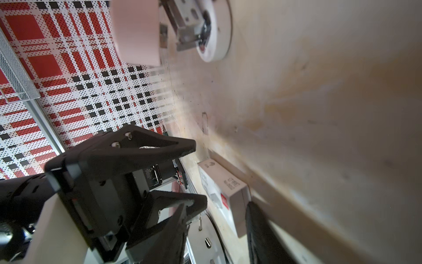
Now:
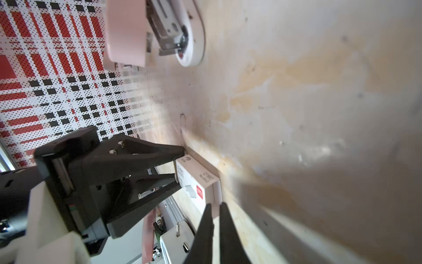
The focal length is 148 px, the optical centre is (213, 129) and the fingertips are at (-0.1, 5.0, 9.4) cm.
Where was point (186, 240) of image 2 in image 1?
[208, 236]
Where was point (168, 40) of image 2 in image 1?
[187, 32]
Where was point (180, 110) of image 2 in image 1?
[202, 109]
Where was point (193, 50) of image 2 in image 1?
[216, 42]
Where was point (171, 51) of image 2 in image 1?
[191, 44]
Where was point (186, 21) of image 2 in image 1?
[208, 5]
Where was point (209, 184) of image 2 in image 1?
[234, 192]
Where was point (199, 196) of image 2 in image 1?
[225, 206]
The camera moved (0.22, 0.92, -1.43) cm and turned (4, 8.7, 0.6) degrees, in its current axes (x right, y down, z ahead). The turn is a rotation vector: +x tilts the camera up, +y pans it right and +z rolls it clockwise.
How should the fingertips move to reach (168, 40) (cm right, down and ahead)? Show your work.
Match in image 1: (187, 32)
Lens distortion: small
Corrected for the turn = (187, 32) rotated by (-4, -8.7, -0.6) degrees = (164, 43)
Disparity in x = 164 - 168 = -4 px, too small to triangulate
Estimated depth: about 8.0 cm
Right of the camera: about -2.5 cm
Down from the camera: about -4.5 cm
From the fingertips = (right, down, depth) - fingertips = (-2.5, -4.5, 8.0) - (-0.1, 5.0, 9.4) = (-2.4, -9.5, -1.4) cm
Between the fingers? no
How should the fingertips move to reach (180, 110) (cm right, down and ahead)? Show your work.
Match in image 1: (202, 109)
Lens distortion: small
Corrected for the turn = (202, 109) rotated by (-4, -8.7, -0.6) degrees = (179, 119)
Disparity in y = 119 - 110 = 9 px, too small to triangulate
Estimated depth: about 14.2 cm
Right of the camera: about -3.2 cm
Down from the camera: about -1.6 cm
From the fingertips = (right, down, depth) - fingertips = (-3.2, -1.6, 14.2) - (-0.1, 5.0, 9.4) = (-3.1, -6.6, 4.8) cm
Between the fingers? no
